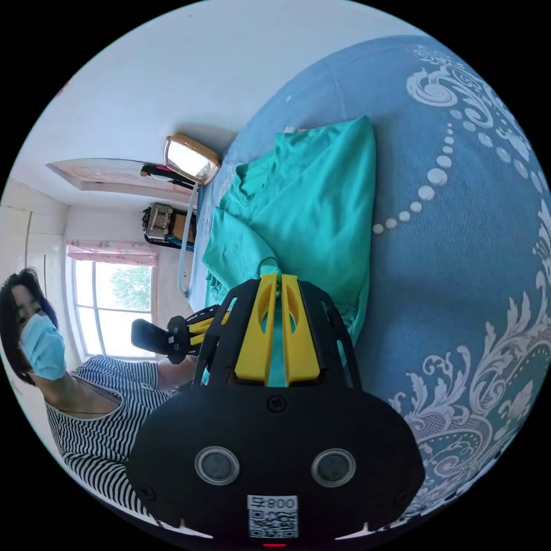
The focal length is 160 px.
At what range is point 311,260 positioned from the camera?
0.840 ft

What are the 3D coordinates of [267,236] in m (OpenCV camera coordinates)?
(-0.027, -0.107, 0.385)

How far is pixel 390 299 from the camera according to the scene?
166 millimetres

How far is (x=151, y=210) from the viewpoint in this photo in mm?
2375

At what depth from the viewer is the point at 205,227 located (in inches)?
43.80

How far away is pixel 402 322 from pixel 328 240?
149mm

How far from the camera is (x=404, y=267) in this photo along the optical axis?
0.154m

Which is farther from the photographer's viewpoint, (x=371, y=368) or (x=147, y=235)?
(x=147, y=235)

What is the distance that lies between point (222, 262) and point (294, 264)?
41.4cm

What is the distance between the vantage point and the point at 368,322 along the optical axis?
18.7 cm

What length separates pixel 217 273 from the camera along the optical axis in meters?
0.605

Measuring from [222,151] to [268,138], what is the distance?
758 millimetres

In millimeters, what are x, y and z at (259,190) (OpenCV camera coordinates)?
(-55, -269, 439)

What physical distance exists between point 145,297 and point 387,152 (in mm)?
5101

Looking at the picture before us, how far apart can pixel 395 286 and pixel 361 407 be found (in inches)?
6.61

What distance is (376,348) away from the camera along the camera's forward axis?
0.172m

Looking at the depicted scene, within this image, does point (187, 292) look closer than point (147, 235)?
Yes

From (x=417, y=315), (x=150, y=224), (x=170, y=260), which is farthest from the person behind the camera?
(x=170, y=260)

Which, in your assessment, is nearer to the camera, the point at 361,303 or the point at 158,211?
the point at 361,303

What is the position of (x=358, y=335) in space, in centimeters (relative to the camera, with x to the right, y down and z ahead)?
(10.3, 7.1, 18.4)

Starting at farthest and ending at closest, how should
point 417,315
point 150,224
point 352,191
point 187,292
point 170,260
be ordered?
1. point 170,260
2. point 150,224
3. point 187,292
4. point 352,191
5. point 417,315

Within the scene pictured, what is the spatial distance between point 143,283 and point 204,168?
3935 millimetres

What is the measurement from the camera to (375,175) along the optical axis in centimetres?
17.5
